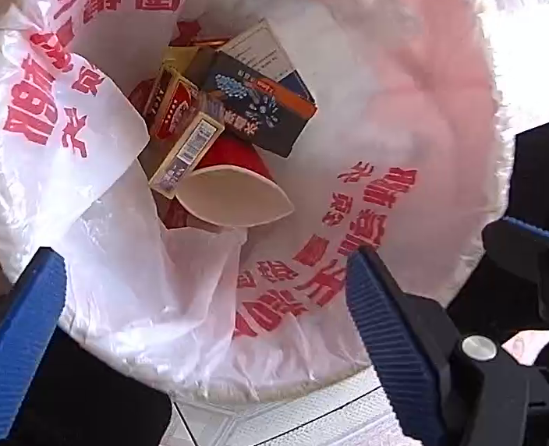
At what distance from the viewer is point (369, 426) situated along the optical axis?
1.846 feet

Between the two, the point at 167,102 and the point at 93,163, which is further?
the point at 167,102

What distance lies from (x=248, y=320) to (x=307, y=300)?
0.044 meters

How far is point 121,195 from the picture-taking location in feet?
0.857

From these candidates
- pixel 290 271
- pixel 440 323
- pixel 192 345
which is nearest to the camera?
pixel 440 323

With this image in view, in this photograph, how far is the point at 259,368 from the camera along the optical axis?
22.2 cm

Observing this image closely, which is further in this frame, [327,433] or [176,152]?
[327,433]

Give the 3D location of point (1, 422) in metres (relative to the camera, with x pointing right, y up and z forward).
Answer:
(-0.046, -0.038, 0.070)

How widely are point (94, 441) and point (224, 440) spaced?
0.989 ft

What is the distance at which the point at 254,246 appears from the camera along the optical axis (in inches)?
13.66

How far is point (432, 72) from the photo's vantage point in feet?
0.854

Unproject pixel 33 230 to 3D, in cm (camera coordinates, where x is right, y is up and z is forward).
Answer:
(-9.4, -0.6, 17.2)

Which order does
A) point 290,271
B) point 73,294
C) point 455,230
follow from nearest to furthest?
point 73,294 → point 455,230 → point 290,271

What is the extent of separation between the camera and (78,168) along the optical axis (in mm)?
211

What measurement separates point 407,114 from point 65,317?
0.761ft

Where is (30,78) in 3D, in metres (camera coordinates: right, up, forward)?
(-0.096, 0.055, 0.165)

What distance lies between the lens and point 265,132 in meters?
0.371

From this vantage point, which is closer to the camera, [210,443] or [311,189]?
[311,189]

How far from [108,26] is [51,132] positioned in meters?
0.092

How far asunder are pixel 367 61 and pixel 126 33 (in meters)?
0.162

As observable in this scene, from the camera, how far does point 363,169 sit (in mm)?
339

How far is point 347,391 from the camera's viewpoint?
0.539 metres

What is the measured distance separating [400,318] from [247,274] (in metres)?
0.222
